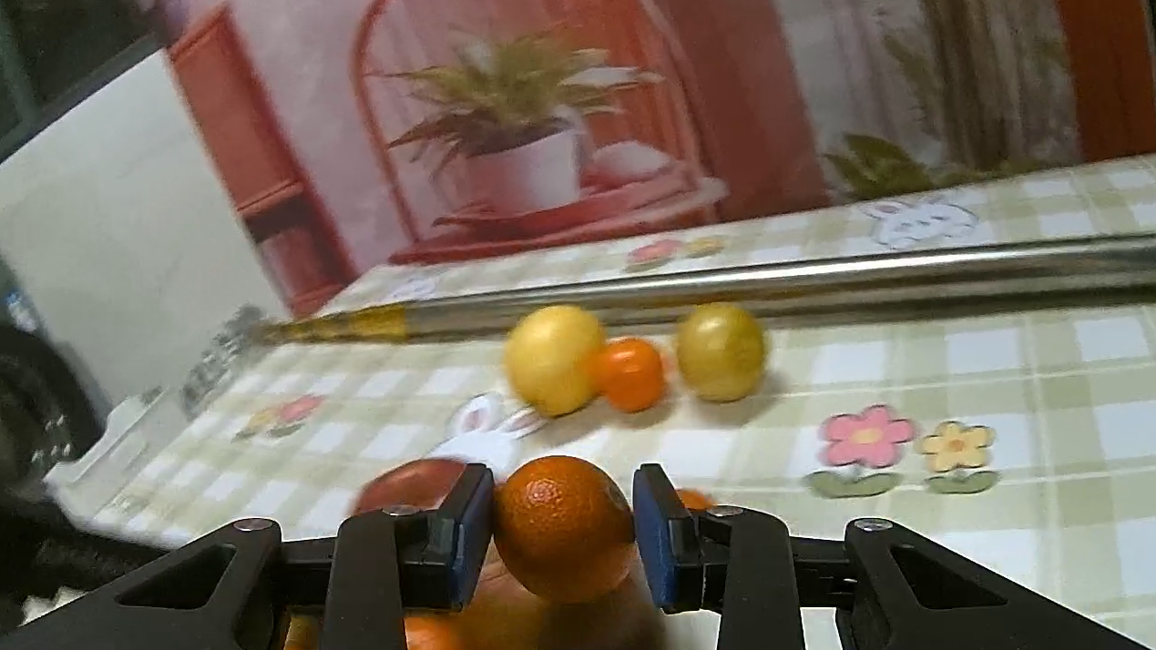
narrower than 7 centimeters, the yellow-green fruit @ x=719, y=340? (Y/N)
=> Y
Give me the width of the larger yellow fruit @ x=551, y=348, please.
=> That'd be about 4.7 centimeters.
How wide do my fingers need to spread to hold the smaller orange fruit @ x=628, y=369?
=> I'd estimate 3.8 centimeters.
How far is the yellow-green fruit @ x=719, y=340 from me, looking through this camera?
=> Somewhere near 30.9 centimeters.
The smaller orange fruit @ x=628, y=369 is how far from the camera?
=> Looks like 33.8 centimeters.
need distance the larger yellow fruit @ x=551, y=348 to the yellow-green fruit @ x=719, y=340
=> About 9.0 centimeters apart.
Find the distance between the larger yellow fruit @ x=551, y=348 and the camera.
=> It's about 35.3 centimeters away.
